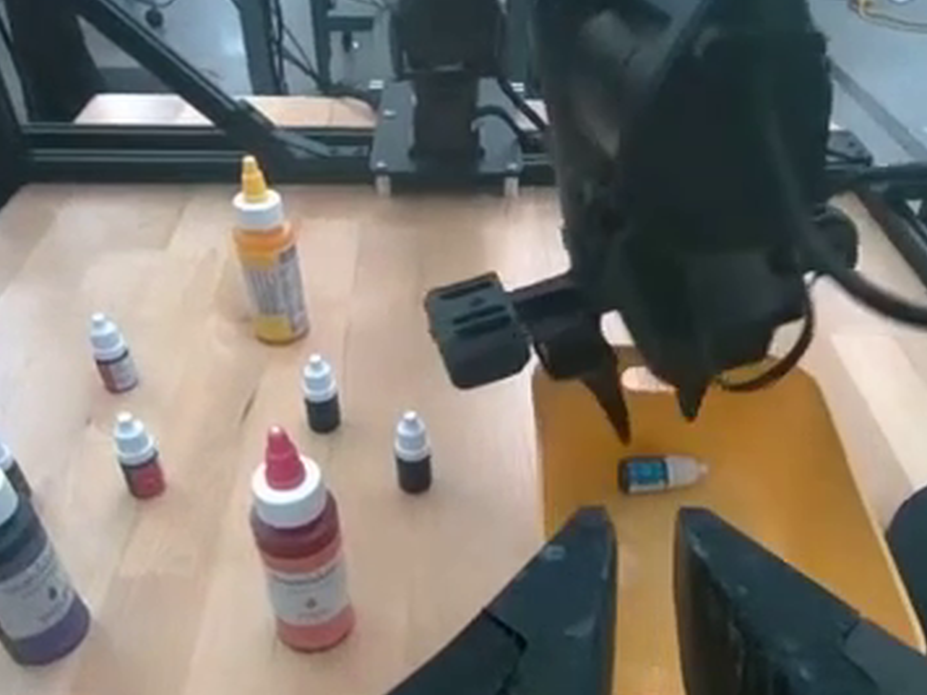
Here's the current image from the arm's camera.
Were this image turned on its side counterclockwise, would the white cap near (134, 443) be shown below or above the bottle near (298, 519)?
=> Below.
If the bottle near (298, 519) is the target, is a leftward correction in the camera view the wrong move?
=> No.
